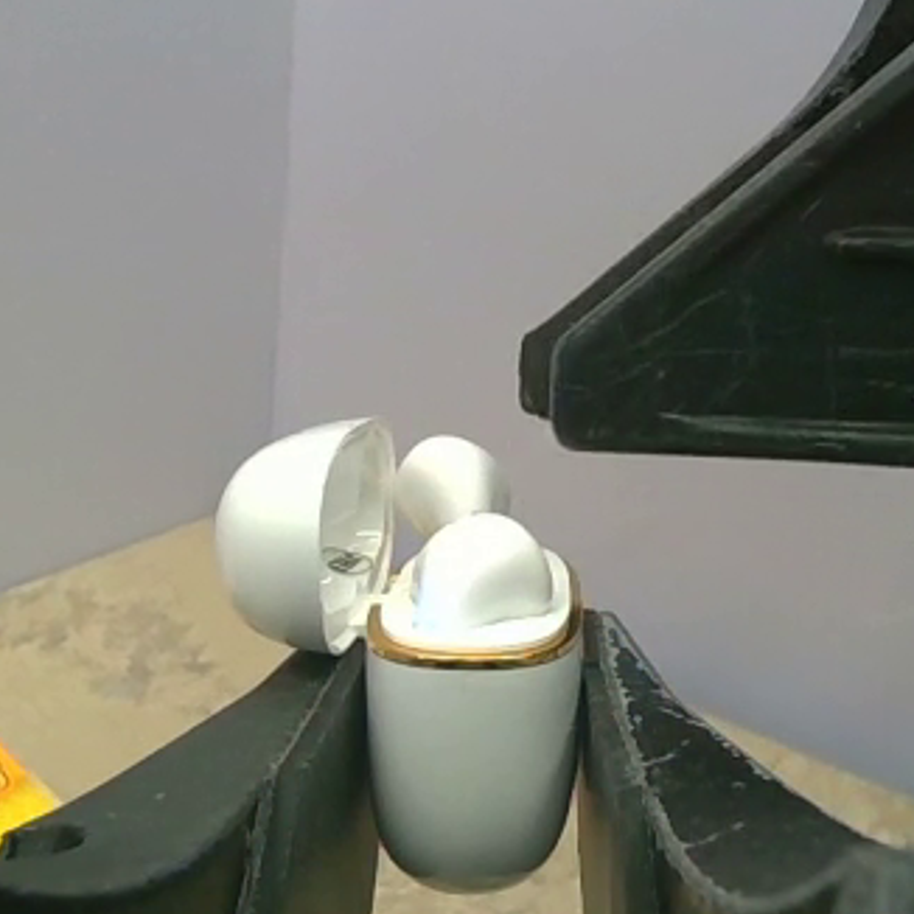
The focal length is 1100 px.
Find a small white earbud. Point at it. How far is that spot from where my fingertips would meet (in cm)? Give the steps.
Where the fingertips would meet: at (481, 646), depth ≈ 14.8 cm
Small white earbud: at (483, 567), depth ≈ 11.4 cm
Forward = object depth - fingertip depth = 11.4 - 14.8 = -3.4 cm
Right of the fingertips ≈ 0.2 cm
Down from the fingertips ≈ -1.4 cm
Straight-line distance = sqrt(forward^2 + right^2 + down^2) = sqrt((-3.4)^2 + 0.2^2 + (-1.4)^2) = 3.7 cm
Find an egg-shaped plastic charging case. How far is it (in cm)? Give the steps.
Location: (472, 632)
Edge pixels: (306, 432), (557, 837)
Span in pixels = sqrt((557 - 306)^2 + (837 - 432)^2) = 476 px
Actual span ≈ 5.0 cm
Distance = focal length * actual span / span in pixels = 1100 * 5.0 / 476 = 11.6 cm
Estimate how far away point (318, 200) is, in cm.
86.3
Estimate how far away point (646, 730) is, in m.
0.101
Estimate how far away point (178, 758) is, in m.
0.094
